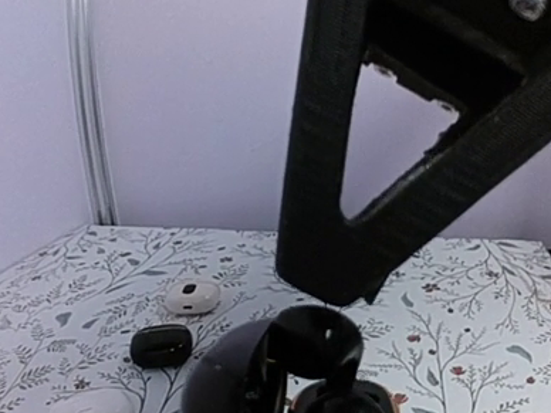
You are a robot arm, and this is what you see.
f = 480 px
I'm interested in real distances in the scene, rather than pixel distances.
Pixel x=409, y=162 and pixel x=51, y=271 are 498 mm apart.
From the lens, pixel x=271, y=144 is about 687 mm away.
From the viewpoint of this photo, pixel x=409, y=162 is 626 mm away.
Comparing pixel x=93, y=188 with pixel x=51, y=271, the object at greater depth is pixel x=93, y=188.
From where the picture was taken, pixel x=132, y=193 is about 798 mm away.
